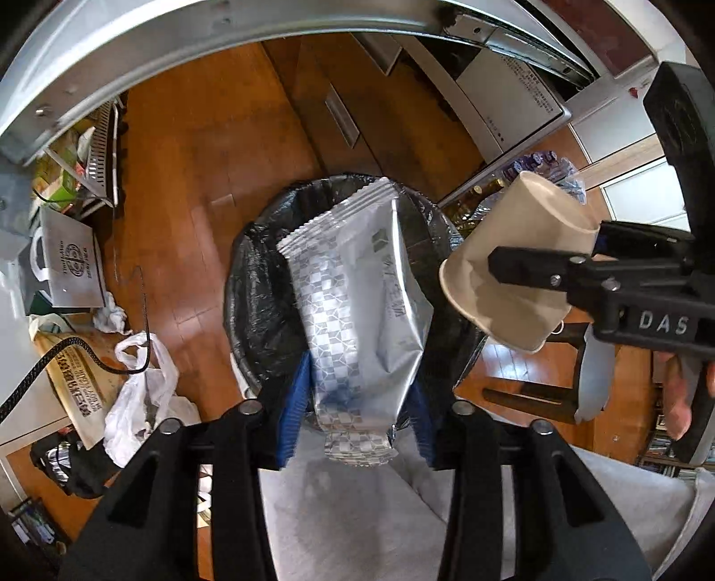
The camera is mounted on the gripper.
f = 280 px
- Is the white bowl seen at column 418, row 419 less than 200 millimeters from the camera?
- I don't see a white bowl.
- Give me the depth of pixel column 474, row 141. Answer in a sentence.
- I'd estimate 261 millimeters.
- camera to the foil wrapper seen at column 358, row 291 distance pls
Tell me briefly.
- Looks like 109 millimeters.
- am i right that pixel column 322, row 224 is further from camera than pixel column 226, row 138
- nope
